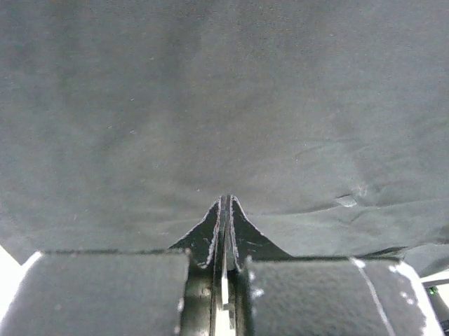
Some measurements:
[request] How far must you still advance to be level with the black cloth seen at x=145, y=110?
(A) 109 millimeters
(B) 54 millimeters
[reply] (B)
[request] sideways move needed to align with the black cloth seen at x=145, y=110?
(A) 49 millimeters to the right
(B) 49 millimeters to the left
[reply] (B)
